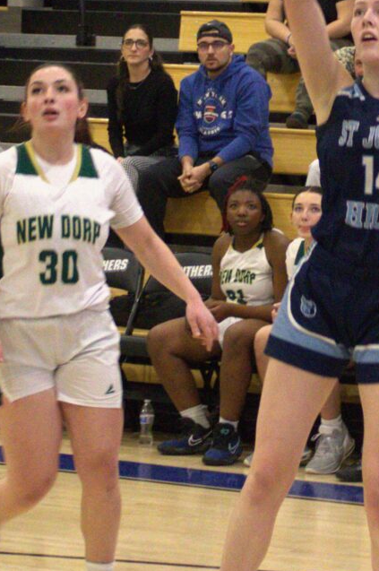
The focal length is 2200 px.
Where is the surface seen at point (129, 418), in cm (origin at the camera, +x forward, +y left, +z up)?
(1190, 32, -72)

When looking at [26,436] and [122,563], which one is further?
[122,563]

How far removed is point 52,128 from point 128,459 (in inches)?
188

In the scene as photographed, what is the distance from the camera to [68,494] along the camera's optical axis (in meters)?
9.27

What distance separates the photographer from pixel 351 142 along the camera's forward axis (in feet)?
16.6

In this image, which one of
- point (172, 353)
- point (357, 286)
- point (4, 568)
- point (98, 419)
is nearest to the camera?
point (357, 286)

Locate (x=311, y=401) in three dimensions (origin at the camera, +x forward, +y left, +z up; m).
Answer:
(5.11, -0.28, -0.27)

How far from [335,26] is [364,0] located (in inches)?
297

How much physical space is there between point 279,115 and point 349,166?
862 centimetres

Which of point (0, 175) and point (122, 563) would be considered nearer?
point (0, 175)

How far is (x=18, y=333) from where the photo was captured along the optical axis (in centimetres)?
592

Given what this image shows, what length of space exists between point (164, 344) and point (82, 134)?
1.19 meters

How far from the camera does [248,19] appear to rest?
46.0 feet

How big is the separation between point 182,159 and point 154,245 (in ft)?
19.8

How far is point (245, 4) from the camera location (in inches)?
578

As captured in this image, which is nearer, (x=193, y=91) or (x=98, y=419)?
(x=98, y=419)

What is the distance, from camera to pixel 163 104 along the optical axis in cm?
1252

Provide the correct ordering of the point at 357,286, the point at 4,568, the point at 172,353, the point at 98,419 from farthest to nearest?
the point at 172,353 > the point at 4,568 > the point at 98,419 > the point at 357,286

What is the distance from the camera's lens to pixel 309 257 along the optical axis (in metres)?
5.21

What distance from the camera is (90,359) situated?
5948 millimetres

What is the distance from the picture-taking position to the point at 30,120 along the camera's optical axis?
6071mm

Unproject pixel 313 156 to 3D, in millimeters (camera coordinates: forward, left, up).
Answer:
(12540, -704, 735)

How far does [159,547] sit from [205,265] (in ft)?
12.9
